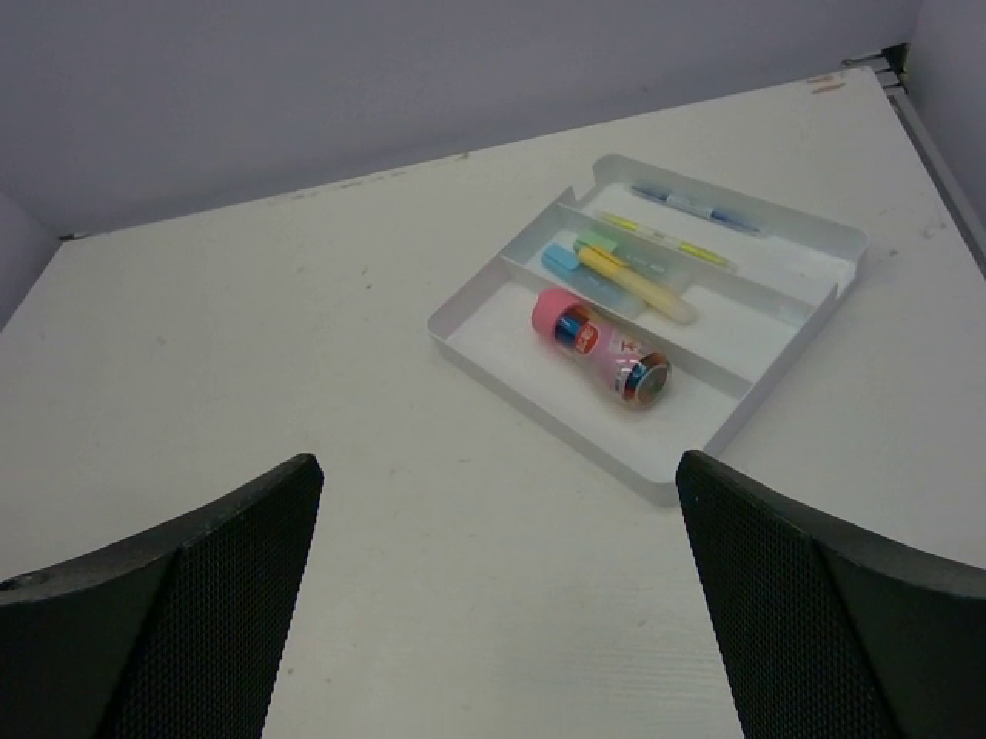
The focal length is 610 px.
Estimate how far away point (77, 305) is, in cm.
78.9
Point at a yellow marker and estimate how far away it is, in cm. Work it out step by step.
Position in the image: (635, 280)
Edges: (583, 252), (693, 320)
Size in the image = √((693 - 583)² + (320 - 252)²) = 129 px
True size ≈ 11.4 cm
Depth = focal length · true size / size in the image = 610 · 11.4 / 129 = 53.9 cm
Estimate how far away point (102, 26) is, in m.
0.674
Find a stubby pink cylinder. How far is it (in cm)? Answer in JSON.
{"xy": [601, 347], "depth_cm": 45.5}
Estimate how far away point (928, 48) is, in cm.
58.8
